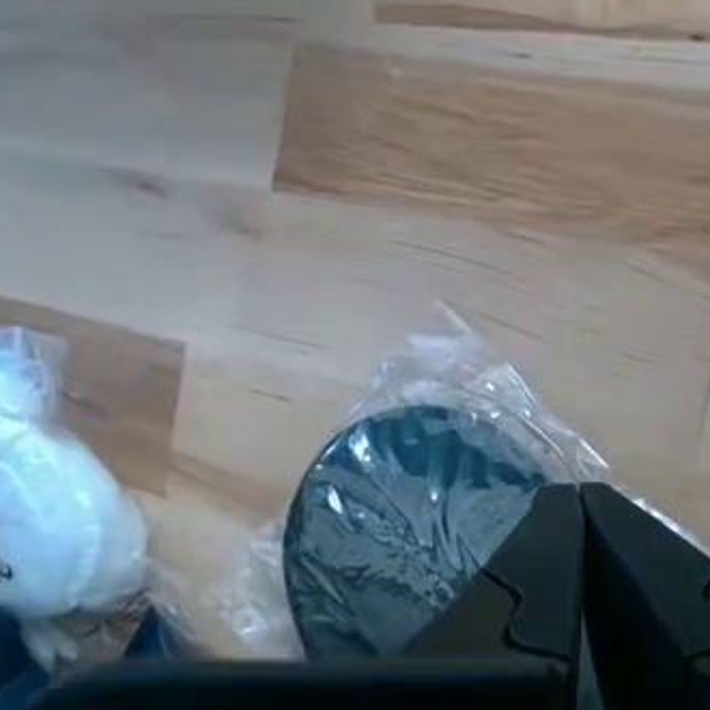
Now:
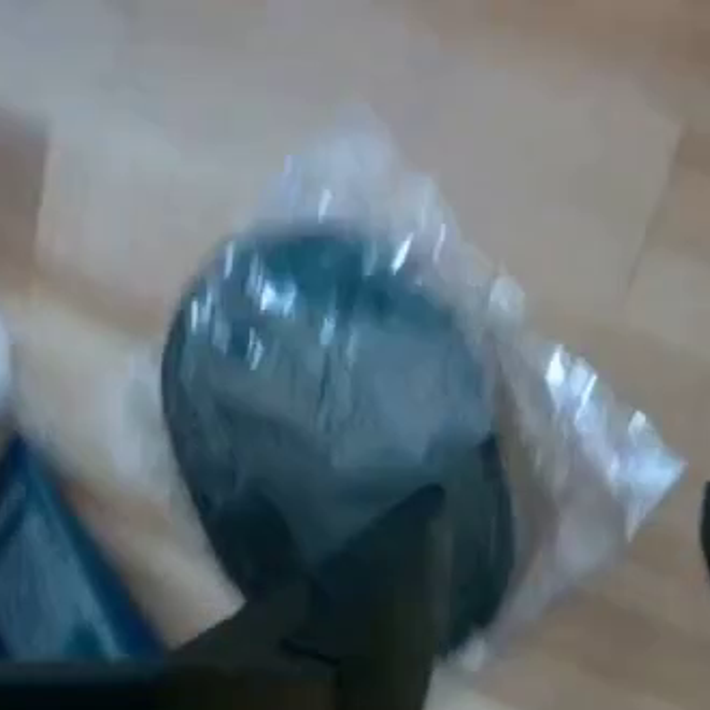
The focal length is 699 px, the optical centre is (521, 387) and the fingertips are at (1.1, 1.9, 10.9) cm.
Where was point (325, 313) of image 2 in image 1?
[431, 478]
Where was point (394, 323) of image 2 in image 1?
[494, 482]
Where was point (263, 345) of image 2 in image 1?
[380, 519]
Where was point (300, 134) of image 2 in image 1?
[396, 335]
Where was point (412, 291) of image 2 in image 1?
[506, 454]
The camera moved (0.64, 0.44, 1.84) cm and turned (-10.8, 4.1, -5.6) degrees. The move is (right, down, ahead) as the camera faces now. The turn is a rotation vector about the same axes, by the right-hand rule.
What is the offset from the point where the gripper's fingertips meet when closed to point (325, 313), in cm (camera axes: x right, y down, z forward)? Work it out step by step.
Match in image 1: (431, 478)
Lens distortion: small
Corrected for the turn = (431, 478) rotated by (10.8, -4.1, 5.6) degrees = (378, 334)
Disparity in x = 378 − 325 = 53 px
Pixels from centre = 378 − 521 = -143 px
Depth = (focal length × move right − pixels from centre × move ahead) / disparity = (699 × 0.64 − (-143) × 1.84) / 53 = (447.36 − (-263.12)) / 53 = 710.48 / 53 = 13.4 cm
Right of the camera = (x − centre x) × depth / focal length = (325 − 521) × 13.4 / 699 = -3.8 cm
Down from the camera = (y − centre y) × depth / focal length = (313 − 387) × 13.4 / 699 = -1.4 cm
Offset = (right, down, depth) − fingertips = (-3.8, -1.4, 13.4) − (1.1, 1.9, 10.9) = (-4.9, -3.3, 2.5) cm
Between the fingers? no
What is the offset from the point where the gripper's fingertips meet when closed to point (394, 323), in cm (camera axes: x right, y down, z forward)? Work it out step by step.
Match in image 1: (494, 482)
Lens distortion: small
Corrected for the turn = (494, 482) rotated by (10.8, -4.1, 5.6) degrees = (441, 344)
Disparity in x = 441 − 394 = 47 px
Pixels from centre = 441 − 521 = -80 px
Depth = (focal length × move right − pixels from centre × move ahead) / disparity = (699 × 0.64 − (-80) × 1.84) / 47 = (447.36 − (-147.2)) / 47 = 594.56 / 47 = 12.7 cm
Right of the camera = (x − centre x) × depth / focal length = (394 − 521) × 12.7 / 699 = -2.3 cm
Down from the camera = (y − centre y) × depth / focal length = (323 − 387) × 12.7 / 699 = -1.2 cm
Offset = (right, down, depth) − fingertips = (-2.3, -1.2, 12.7) − (1.1, 1.9, 10.9) = (-3.4, -3.1, 1.8) cm
Between the fingers? no
